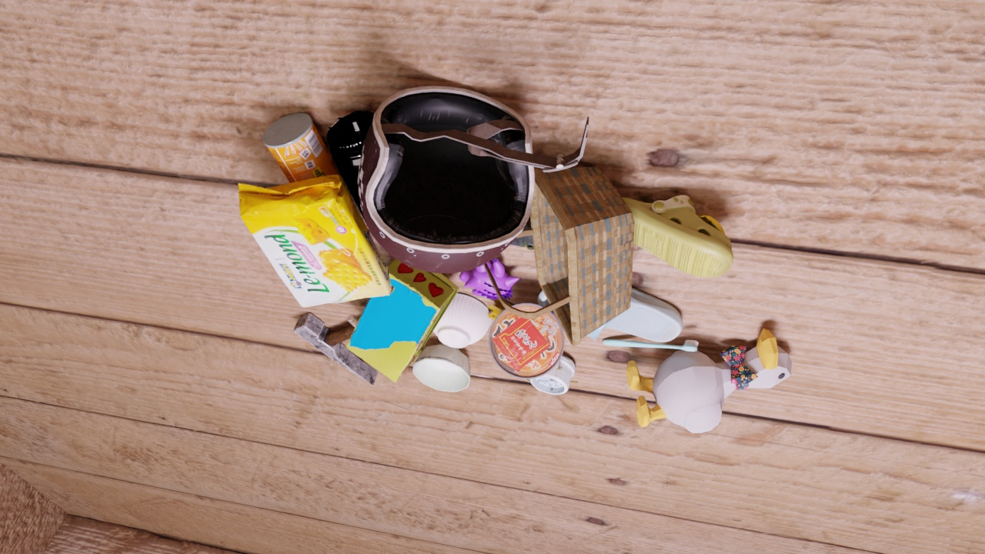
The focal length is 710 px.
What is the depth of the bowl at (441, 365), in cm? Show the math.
Edge pixels: (412, 368), (470, 368)
Real size across the view: about 11.4 cm
Apparent size = 470 - 412 = 58 px
Depth = focal length * real size / apparent size = 710 * 11.4 / 58 = 139.6 cm
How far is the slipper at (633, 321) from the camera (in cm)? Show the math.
Edge pixels: (590, 332), (679, 335)
Real size across the view: about 14.6 cm
Apparent size = sqrt((679 - 590)^2 + (335 - 332)^2) = 89 px
Depth = focal length * real size / apparent size = 710 * 14.6 / 89 = 116.5 cm
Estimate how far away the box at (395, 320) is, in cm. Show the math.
Edge pixels: (440, 273), (379, 372)
Real size across the view: about 20.3 cm
Apparent size = sqrt((440 - 379)^2 + (372 - 273)^2) = 116 px
Depth = focal length * real size / apparent size = 710 * 20.3 / 116 = 124.2 cm
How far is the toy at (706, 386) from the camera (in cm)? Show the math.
Edge pixels: (636, 404), (791, 366)
Real size across the view: about 27.4 cm
Apparent size = sqrt((791 - 636)^2 + (404 - 366)^2) = 160 px
Depth = focal length * real size / apparent size = 710 * 27.4 / 160 = 121.6 cm
